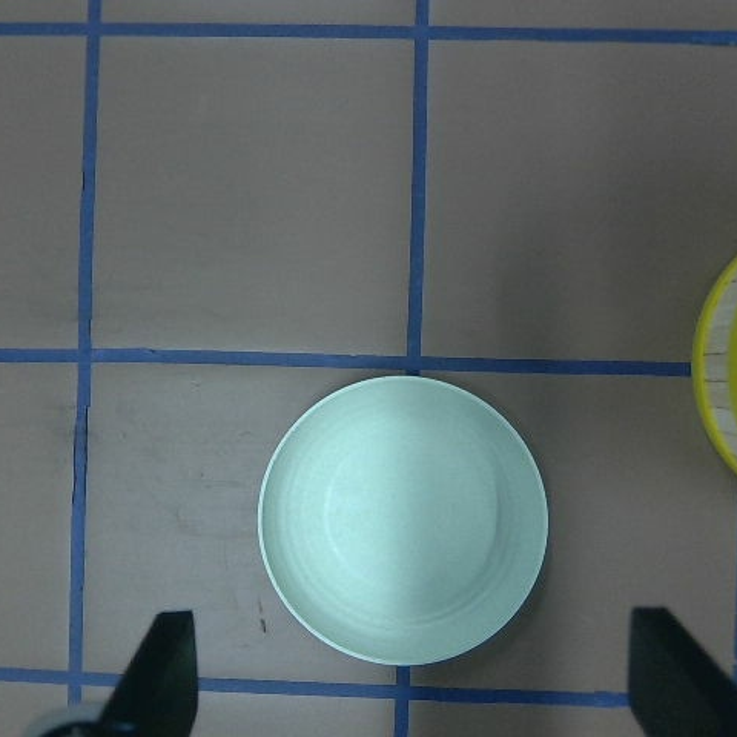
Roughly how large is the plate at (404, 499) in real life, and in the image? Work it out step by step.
Real size ≈ 20.0 cm
Opposite edges: (258, 520), (547, 520)
Size in pixels = 547 − 258 = 289 px
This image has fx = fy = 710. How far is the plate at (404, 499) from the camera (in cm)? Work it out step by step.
Depth = focal length × real size / size in pixels = 710 × 20.0 / 289 = 49.1 cm
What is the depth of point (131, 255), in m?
0.525
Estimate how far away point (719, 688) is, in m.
0.114
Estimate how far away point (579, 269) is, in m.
0.513
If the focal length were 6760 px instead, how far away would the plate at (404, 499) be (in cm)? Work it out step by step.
Depth = focal length × real size / size in pixels = 6760 × 20.0 / 289 = 467.8 cm
